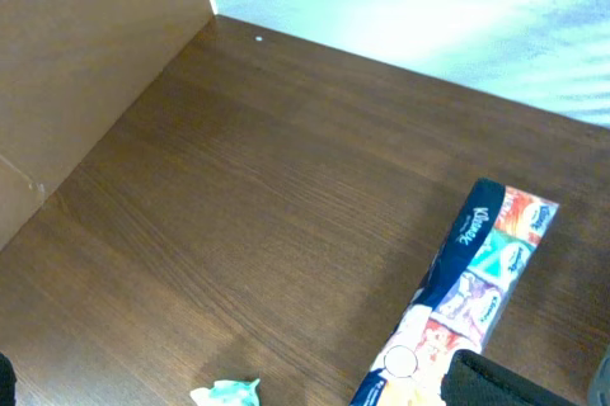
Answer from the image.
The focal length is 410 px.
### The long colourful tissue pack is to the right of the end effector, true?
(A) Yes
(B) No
(A)

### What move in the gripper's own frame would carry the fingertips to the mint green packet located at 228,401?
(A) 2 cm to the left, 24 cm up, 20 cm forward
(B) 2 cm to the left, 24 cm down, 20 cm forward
(B)

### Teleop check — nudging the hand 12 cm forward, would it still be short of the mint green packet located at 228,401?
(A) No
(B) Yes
(B)

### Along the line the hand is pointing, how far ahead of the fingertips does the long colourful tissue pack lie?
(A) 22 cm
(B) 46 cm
(A)

